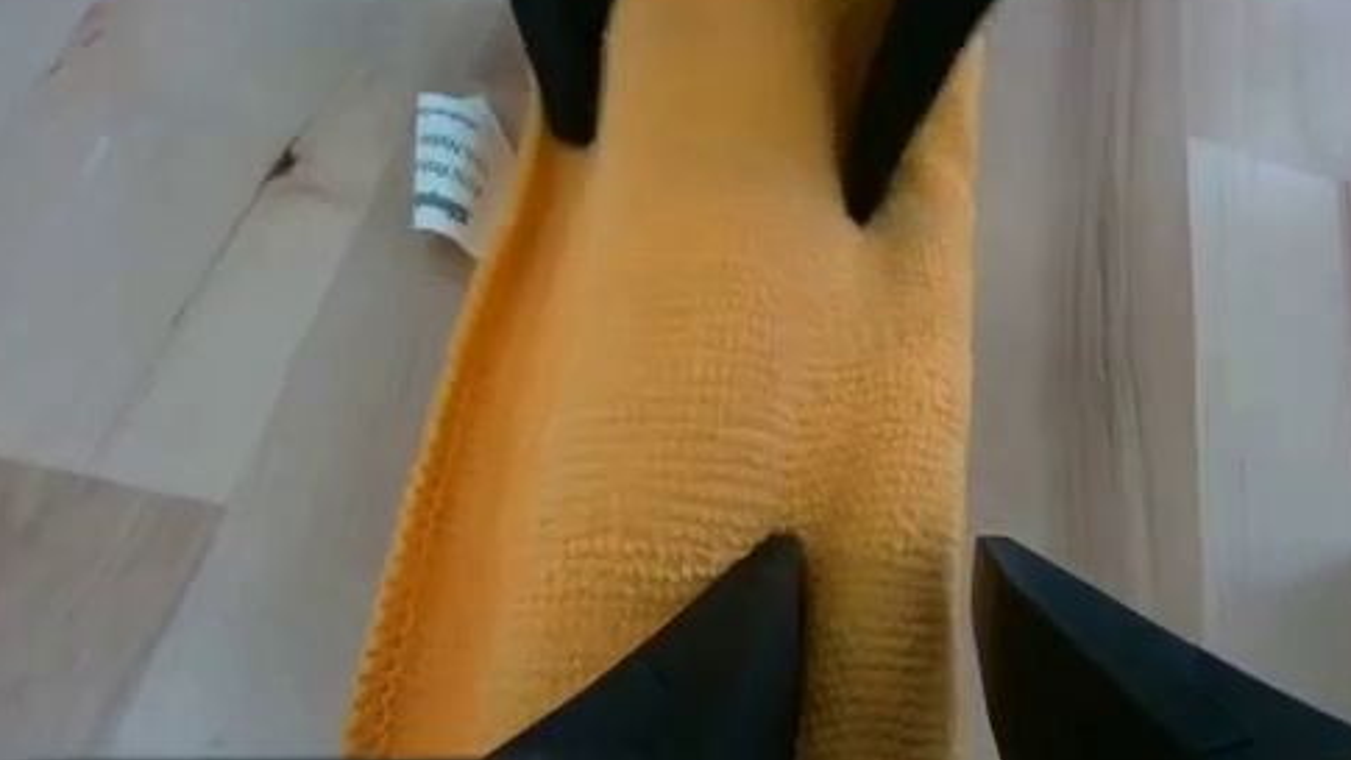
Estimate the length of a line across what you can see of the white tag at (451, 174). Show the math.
True span ~ 1.1 cm
Edges: (416, 173), (505, 177)
Apparent span = sqrt((505 - 416)**2 + (177 - 173)**2) = 89 px
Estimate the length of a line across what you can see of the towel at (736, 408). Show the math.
True span ~ 6.4 cm
Edges: (437, 397), (966, 418)
Apparent span = sqrt((966 - 437)**2 + (418 - 397)**2) = 529 px
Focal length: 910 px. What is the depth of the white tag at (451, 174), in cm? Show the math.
Distance from the camera = focal length * true span / apparent span = 910 * 1.1 / 89 = 11.2 cm
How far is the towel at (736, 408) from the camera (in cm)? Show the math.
Distance from the camera = focal length * true span / apparent span = 910 * 6.4 / 529 = 11.0 cm
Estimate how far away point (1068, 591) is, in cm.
8.8
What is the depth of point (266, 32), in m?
0.12
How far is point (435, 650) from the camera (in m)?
0.10
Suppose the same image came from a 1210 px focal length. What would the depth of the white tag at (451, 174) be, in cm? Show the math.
Distance from the camera = focal length * true span / apparent span = 1210 * 1.1 / 89 = 15.0 cm
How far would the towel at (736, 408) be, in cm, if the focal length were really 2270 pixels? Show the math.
Distance from the camera = focal length * true span / apparent span = 2270 * 6.4 / 529 = 27.5 cm
